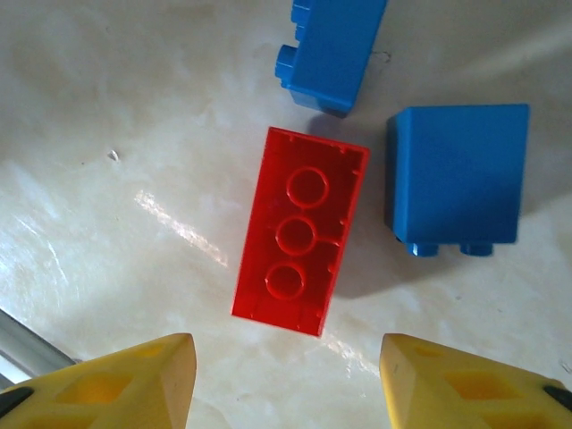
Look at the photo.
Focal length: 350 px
How far away from the viewer does the upturned red brick seen at (299, 231) sit? I need it in cm. No need to be exact. Tell me briefly.
Roughly 11 centimetres.

Can you tell how far point (103, 196) is from the camera? I need it in cm. No need to be exact. Tell me briefly.
About 14 centimetres from the camera.

Let me know the depth of point (103, 79). I need it in cm. No need to be exact. Tell me briefly.
Depth: 13 centimetres.

Could you check if point (71, 297) is closer to the camera than 28 centimetres? Yes or no?
Yes.

